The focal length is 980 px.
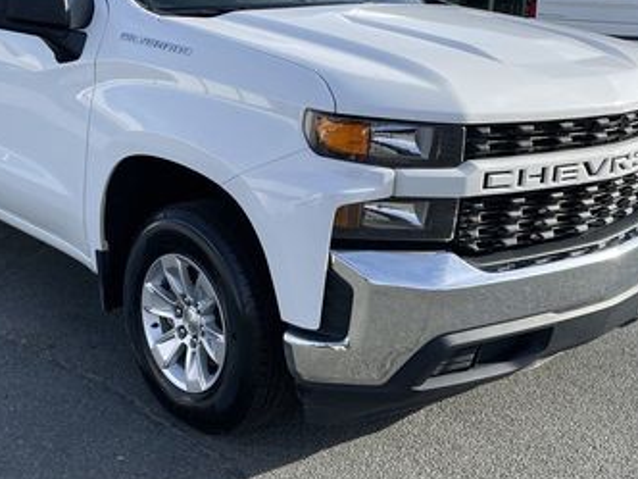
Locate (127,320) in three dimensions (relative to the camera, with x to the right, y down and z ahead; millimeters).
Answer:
(-758, 320, 3858)

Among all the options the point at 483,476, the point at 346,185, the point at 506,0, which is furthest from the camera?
the point at 506,0

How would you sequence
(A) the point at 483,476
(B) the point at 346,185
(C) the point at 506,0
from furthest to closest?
(C) the point at 506,0, (A) the point at 483,476, (B) the point at 346,185

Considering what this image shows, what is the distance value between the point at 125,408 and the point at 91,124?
1.14 m

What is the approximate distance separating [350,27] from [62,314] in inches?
85.0

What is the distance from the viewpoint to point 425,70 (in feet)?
10.2

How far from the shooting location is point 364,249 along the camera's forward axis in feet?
9.81

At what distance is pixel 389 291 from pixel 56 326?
2.30 m

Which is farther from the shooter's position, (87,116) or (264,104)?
(87,116)

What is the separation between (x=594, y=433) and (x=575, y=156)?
1.20 meters

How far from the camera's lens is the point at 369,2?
4432 millimetres

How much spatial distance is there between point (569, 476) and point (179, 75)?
1967 millimetres

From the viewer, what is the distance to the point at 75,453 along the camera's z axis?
3.53m

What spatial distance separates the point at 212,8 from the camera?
3.92 meters

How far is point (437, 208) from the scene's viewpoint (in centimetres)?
299

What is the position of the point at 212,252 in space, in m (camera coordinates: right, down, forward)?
(-0.36, 0.05, 3.32)

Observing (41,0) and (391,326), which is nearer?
(391,326)

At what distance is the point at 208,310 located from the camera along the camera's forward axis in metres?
3.54

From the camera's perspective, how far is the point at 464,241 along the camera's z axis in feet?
10.2

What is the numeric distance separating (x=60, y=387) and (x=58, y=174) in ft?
2.92

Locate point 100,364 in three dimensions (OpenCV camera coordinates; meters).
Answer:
(-0.96, 0.55, 4.28)

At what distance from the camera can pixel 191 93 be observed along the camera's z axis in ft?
11.0

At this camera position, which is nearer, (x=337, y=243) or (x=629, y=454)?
(x=337, y=243)
